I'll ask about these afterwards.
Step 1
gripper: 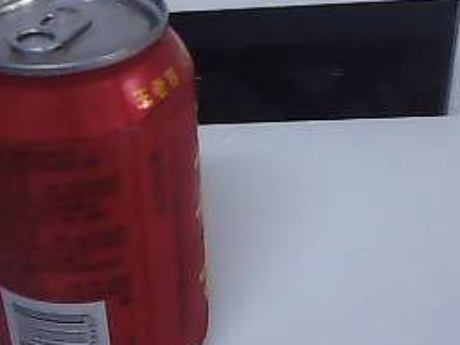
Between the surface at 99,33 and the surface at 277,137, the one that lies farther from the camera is the surface at 277,137.
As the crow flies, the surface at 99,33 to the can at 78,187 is 38 mm.
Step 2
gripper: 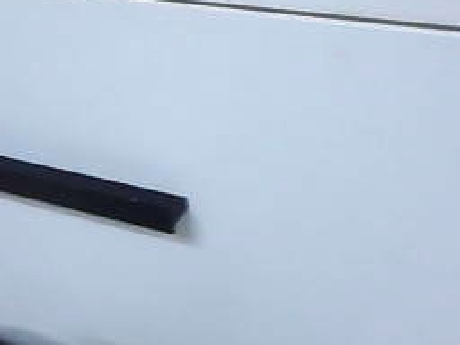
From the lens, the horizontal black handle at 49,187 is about 356 mm away.
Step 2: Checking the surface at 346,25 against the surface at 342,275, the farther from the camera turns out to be the surface at 342,275.
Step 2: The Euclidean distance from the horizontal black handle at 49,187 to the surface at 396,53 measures 168 mm.
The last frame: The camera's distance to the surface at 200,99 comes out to 308 mm.
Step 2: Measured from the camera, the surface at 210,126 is 313 mm away.
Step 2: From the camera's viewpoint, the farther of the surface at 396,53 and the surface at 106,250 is the surface at 106,250.
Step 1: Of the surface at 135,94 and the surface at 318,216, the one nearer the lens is the surface at 135,94.
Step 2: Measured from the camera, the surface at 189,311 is 378 mm away.
